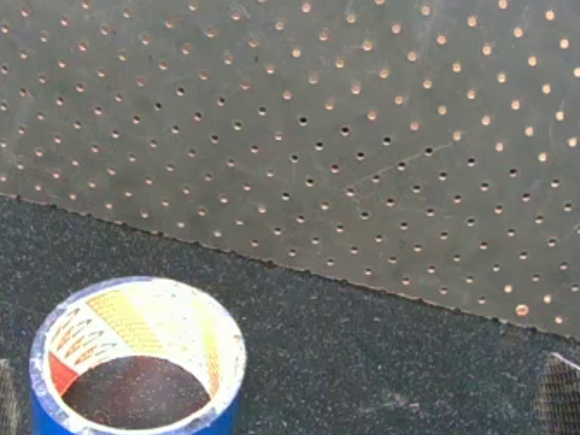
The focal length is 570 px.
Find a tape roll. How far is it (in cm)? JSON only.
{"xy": [137, 316], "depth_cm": 27.4}
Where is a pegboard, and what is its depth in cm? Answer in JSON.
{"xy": [479, 109], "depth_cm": 31.8}
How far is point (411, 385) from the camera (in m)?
0.312
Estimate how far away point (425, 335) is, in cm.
34.8
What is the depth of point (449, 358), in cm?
33.6
